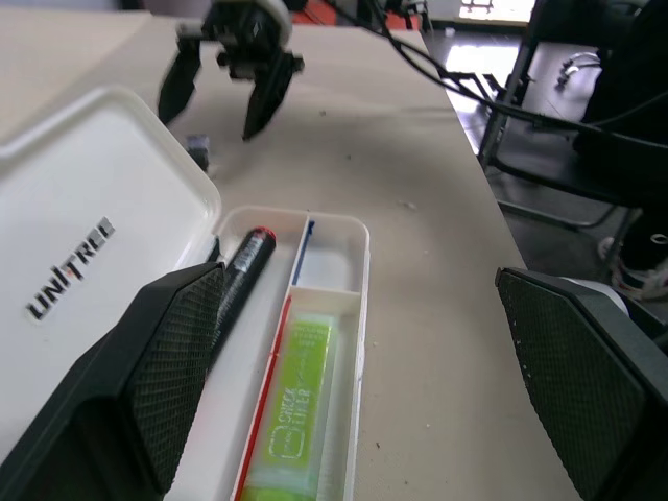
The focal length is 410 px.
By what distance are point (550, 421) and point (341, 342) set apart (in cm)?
11.5

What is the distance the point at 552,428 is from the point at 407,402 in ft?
0.308

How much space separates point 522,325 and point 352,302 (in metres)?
0.112

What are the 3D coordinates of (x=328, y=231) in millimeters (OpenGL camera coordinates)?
(-2, 13, -242)

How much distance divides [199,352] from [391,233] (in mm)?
179

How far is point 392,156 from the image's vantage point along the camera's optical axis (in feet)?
1.055

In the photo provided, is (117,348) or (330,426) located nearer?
(117,348)

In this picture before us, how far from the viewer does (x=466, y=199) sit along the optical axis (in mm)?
277

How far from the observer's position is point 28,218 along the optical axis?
0.151m

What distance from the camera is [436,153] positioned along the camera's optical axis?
325 millimetres

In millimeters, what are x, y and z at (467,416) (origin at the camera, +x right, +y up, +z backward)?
(54, -65, -162)

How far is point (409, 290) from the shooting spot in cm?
21.3

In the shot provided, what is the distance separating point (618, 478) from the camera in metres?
0.062

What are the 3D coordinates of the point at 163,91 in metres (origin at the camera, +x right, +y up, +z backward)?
(-0.125, 0.120, -0.304)

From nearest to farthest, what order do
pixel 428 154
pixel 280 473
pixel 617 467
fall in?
pixel 617 467
pixel 280 473
pixel 428 154

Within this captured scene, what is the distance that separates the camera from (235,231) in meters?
0.246

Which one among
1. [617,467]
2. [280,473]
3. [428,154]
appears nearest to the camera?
[617,467]

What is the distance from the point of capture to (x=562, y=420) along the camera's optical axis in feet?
0.244

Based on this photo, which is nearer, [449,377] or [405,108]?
[449,377]

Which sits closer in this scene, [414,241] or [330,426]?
[330,426]

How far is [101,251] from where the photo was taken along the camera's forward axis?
6.87 inches

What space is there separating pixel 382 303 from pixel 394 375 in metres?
0.041

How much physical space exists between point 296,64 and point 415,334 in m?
0.235
